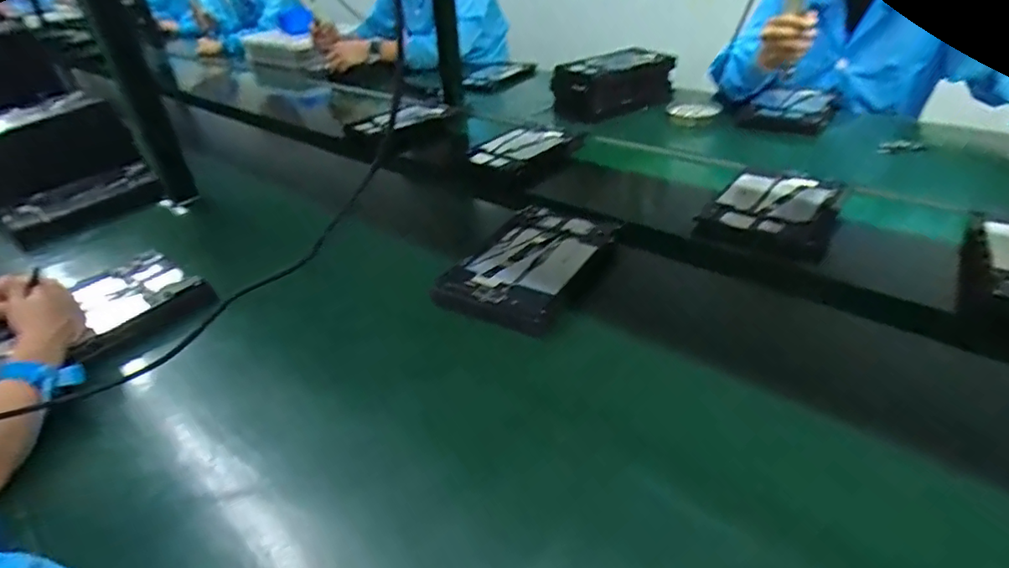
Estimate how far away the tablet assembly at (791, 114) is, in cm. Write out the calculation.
Edge pixels: (740, 106), (834, 116)
Actual span ≈ 19.9 cm
Apparent span = sqrt((834 - 740)^2 + (116 - 106)^2) = 95 px
Focal length ≈ 520 px
Depth = focal length * actual span / apparent span = 520 * 19.9 / 95 = 108.9 cm
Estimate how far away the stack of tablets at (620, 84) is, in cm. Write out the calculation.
Edge pixels: (550, 89), (676, 59)
Actual span ≈ 30.1 cm
Apparent span = sqrt((676 - 550)^2 + (89 - 59)^2) = 130 px
Depth = focal length * actual span / apparent span = 520 * 30.1 / 130 = 120.4 cm
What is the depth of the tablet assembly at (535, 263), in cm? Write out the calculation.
Edge pixels: (431, 299), (617, 225)
Actual span ≈ 25.5 cm
Apparent span = sqrt((617 - 431)^2 + (299 - 225)^2) = 200 px
Depth = focal length * actual span / apparent span = 520 * 25.5 / 200 = 66.3 cm
